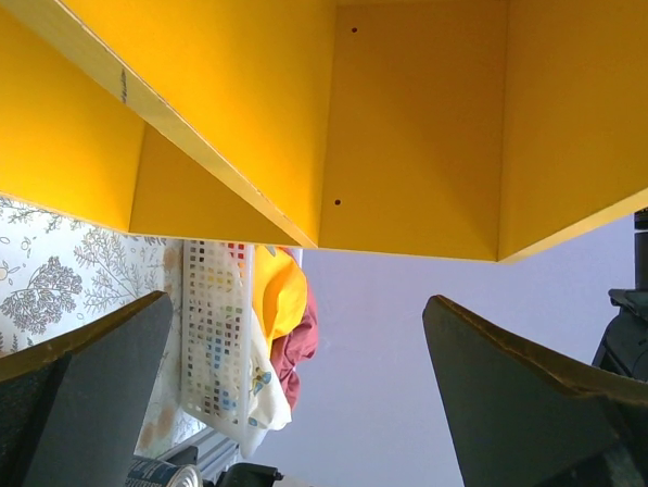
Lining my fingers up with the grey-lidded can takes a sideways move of 10 centimetres left.
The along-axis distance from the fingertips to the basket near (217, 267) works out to 22 centimetres.
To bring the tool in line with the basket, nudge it left.
